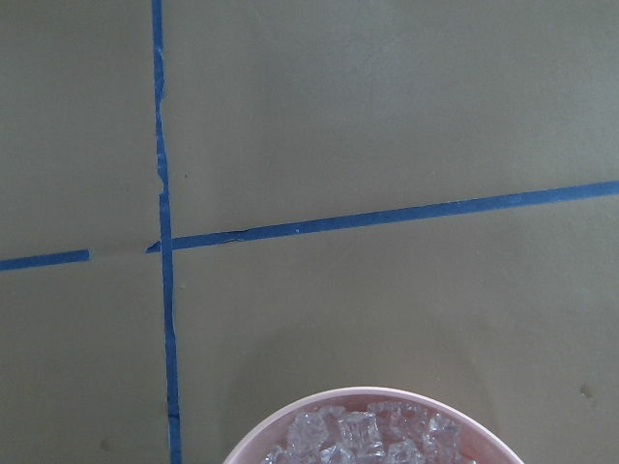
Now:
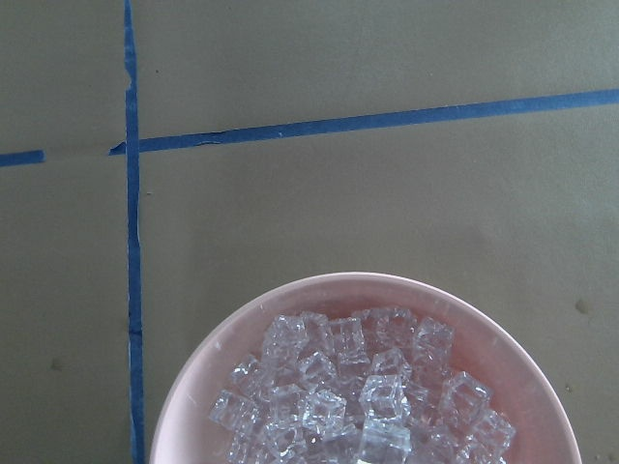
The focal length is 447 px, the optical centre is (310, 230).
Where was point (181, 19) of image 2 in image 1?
[206, 128]
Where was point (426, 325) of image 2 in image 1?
[435, 419]
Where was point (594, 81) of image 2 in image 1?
[587, 174]
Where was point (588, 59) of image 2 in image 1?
[581, 154]
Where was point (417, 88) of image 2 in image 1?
[421, 186]
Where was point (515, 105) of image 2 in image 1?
[514, 199]
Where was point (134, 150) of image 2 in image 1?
[168, 248]
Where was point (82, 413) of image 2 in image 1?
out of view
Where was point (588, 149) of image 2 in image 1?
[585, 239]
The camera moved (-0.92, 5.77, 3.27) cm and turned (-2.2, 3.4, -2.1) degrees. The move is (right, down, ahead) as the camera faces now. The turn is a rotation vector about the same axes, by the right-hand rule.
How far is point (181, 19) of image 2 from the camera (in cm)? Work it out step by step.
Match in image 1: (206, 128)
Lens distortion: small
With the camera's turn undone = (206, 128) rotated by (2.2, -3.4, 2.1) degrees = (181, 104)
Parallax in y = 104 − 19 = 85 px
Pixels from centre = 104 − 230 = -126 px
Depth = (focal length × move down − pixels from centre × move ahead) ÷ parallax = (447 × 5.77 − (-126) × 3.27) ÷ 85 = (2579.19 − (-412.02)) ÷ 85 = 2991.21 ÷ 85 = 35.2 cm
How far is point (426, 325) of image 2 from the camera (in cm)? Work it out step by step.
Match in image 1: (435, 419)
Lens distortion: small
With the camera's turn undone = (435, 419) rotated by (2.2, -3.4, 2.1) degrees = (399, 400)
Parallax in y = 400 − 325 = 75 px
Pixels from centre = 400 − 230 = 170 px
Depth = (focal length × move down − pixels from centre × move ahead) ÷ parallax = (447 × 5.77 − 170 × 3.27) ÷ 75 = (2579.19 − 555.9) ÷ 75 = 2023.29 ÷ 75 = 27.0 cm
